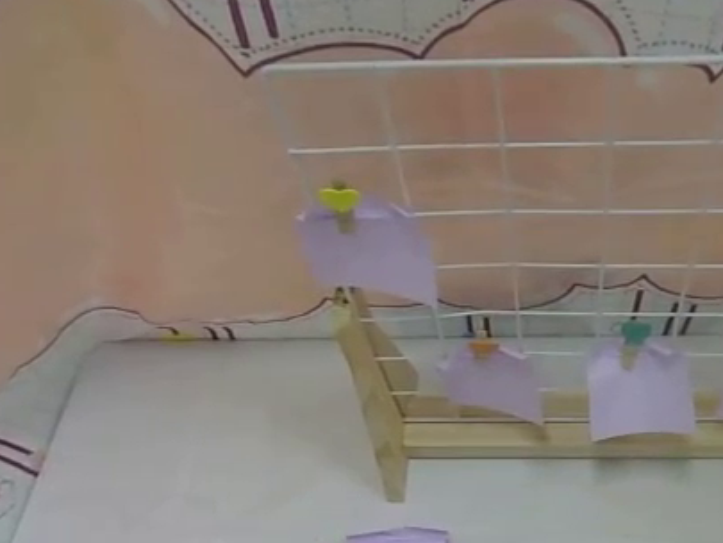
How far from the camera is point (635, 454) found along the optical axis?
2.000 feet

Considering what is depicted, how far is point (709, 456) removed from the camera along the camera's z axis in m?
0.592

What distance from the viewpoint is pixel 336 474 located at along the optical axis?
657mm

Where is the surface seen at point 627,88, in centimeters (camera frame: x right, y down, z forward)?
(13.8, -10.5, 44.2)

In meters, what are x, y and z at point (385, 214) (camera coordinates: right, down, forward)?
(0.013, -0.032, 0.459)

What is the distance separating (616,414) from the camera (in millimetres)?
540

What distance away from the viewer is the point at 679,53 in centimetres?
42.1

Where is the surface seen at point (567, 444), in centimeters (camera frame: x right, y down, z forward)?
(15.2, 14.1, 61.2)

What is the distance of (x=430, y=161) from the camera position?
20.40 inches

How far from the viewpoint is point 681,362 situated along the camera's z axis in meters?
0.521

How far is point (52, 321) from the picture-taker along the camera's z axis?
2.268 ft

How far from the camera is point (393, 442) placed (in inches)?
24.13

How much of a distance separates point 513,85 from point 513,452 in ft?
1.011

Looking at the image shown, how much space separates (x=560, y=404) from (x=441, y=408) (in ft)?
0.358
